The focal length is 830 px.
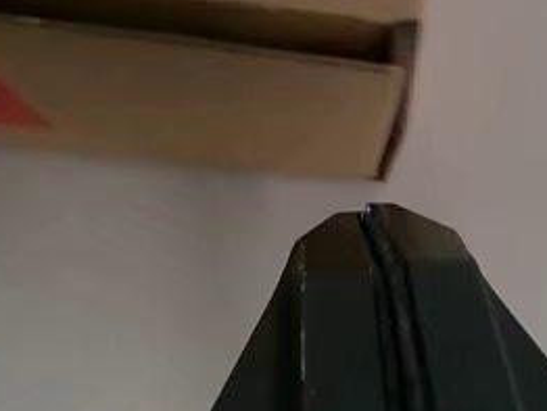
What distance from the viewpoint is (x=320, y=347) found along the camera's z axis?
0.067 m

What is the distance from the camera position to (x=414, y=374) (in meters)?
0.063

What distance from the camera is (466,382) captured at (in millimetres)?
61

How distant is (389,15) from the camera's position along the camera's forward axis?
3.70 inches
